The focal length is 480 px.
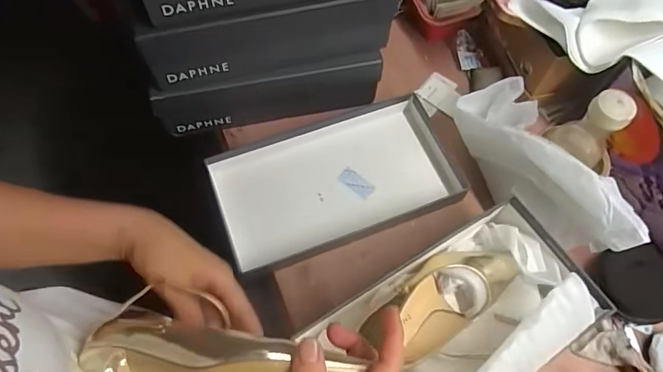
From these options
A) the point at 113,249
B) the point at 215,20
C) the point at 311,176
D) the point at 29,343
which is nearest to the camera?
the point at 29,343

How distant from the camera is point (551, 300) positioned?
45.1 centimetres

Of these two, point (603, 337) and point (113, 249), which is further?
point (603, 337)

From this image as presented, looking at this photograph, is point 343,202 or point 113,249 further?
point 343,202

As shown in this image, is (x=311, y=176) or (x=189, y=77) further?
(x=311, y=176)

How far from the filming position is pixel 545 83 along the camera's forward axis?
64.7 cm

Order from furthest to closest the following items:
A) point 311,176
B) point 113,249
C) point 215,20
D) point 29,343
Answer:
point 311,176
point 215,20
point 113,249
point 29,343

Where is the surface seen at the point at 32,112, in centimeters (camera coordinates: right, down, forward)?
(-86.9, -21.3, 138.9)

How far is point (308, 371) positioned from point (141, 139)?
4.522ft

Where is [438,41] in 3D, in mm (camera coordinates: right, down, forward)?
(169, -228, 754)

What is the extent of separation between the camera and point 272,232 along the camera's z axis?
22.89 inches

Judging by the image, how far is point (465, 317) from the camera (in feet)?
1.752

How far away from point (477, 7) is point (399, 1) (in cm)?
21.0

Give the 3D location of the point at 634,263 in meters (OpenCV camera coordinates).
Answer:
(0.354, 0.091, 0.558)

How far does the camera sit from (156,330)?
1.166 feet

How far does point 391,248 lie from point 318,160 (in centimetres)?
15.3

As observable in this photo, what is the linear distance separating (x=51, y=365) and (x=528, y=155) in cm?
48.7

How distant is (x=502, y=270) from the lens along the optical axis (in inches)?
21.68

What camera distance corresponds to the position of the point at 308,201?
2.043ft

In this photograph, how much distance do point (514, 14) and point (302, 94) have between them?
280mm

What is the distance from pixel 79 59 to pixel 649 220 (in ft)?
4.767

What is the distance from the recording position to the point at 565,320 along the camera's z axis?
45.1cm

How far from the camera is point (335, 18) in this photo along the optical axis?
1.840ft
